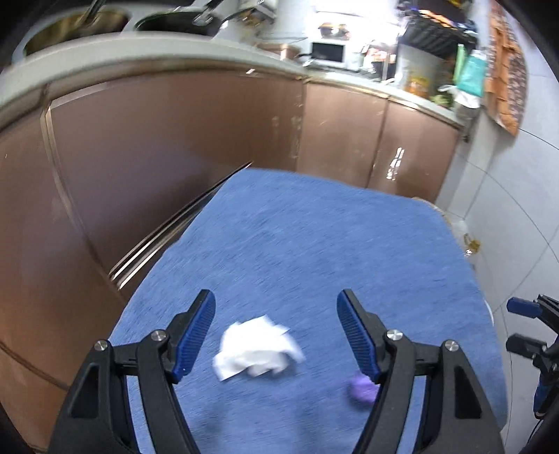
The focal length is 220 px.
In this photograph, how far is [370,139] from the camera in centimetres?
101.7

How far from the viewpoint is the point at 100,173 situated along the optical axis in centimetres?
23.4

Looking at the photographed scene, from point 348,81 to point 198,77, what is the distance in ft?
2.931

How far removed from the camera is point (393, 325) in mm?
238

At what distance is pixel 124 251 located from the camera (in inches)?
13.00

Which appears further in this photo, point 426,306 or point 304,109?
point 304,109

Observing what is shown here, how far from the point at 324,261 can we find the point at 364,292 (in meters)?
0.078

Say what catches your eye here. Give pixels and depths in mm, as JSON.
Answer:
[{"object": "blue cloth-covered table", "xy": [314, 244], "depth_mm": 352}, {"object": "small purple scrap", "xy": [362, 386], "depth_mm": 155}, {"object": "crumpled white tissue", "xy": [257, 346], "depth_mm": 182}]

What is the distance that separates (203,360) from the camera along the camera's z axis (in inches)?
7.68

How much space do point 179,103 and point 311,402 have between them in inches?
20.01

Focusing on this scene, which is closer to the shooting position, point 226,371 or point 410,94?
point 226,371

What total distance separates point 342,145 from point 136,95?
1.094 m

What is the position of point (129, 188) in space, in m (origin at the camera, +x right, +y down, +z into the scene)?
(-0.255, -0.082, 0.302)

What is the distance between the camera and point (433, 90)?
97.2 centimetres

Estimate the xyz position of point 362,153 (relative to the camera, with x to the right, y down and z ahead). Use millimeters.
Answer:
(484, -464, 1085)

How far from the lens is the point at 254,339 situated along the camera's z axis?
0.621 ft

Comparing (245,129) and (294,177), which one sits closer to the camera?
(294,177)

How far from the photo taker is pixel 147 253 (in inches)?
14.83
